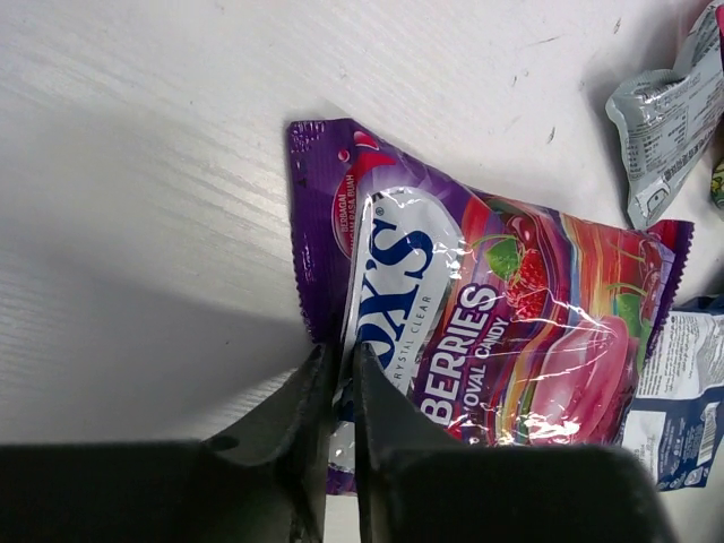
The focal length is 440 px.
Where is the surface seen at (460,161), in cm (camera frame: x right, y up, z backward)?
(3.5, 4.4, -16.8)

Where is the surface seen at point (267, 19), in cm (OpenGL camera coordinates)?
(-2.8, 7.1, -12.2)

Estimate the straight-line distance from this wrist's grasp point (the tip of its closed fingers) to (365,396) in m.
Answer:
0.051

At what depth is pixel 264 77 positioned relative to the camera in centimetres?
12.5

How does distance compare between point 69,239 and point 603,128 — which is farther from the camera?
point 603,128

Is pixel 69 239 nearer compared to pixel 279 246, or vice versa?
pixel 69 239

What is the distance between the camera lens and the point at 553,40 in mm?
180

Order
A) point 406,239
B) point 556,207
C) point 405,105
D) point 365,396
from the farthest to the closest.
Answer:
point 556,207 → point 405,105 → point 406,239 → point 365,396

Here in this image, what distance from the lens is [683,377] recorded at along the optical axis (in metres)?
0.271

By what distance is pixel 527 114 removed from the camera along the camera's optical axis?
18.1cm

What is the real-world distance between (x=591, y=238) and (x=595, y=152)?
0.078 metres

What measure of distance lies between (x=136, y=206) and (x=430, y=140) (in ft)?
0.324

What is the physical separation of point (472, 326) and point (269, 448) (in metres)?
0.087

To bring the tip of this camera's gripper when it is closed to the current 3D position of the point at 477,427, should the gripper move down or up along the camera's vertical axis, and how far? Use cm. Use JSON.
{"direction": "down", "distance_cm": 2.8}

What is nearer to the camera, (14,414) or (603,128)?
(14,414)

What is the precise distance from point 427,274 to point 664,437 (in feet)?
0.800

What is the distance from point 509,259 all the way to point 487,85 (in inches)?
2.83

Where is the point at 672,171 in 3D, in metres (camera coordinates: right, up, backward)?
(0.162, 0.055, -0.233)

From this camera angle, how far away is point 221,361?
13.6cm

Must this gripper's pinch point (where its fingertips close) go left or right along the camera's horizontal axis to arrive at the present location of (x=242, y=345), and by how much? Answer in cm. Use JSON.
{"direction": "left", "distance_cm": 3.2}

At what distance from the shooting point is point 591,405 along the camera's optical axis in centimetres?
16.8

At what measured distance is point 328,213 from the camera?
133 mm

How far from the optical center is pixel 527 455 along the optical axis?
3.3 centimetres

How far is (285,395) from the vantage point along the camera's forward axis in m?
0.099

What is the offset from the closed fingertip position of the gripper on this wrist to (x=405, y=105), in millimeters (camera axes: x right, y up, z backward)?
(21, 82, -2)

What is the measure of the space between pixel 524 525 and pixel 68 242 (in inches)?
4.71

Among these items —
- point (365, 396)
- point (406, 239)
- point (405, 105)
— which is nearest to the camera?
point (365, 396)
